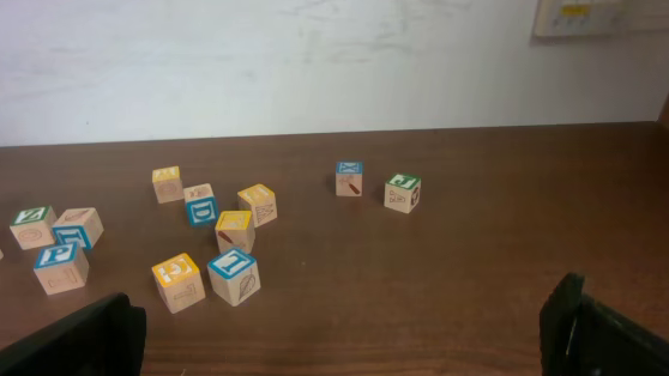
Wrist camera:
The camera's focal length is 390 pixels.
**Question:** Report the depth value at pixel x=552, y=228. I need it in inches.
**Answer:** 16.7 inches

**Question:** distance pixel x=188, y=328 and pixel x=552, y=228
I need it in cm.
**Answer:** 37.4 centimetres

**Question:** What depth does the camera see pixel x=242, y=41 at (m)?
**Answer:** 0.566 metres

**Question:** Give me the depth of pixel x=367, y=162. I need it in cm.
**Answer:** 55.7 centimetres

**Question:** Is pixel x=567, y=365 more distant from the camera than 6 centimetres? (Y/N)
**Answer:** Y

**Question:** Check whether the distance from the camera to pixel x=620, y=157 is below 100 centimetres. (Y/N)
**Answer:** Y

